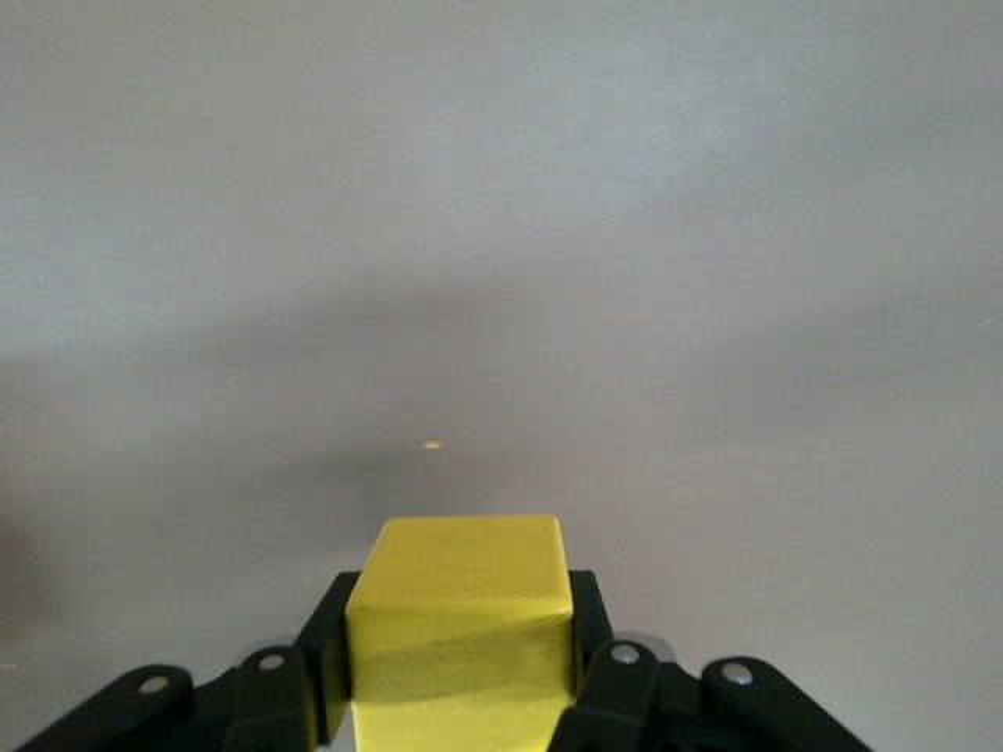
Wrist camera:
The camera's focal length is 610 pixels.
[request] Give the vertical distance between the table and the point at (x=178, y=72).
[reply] 0.0 in.
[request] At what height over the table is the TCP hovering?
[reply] 7.0 in.
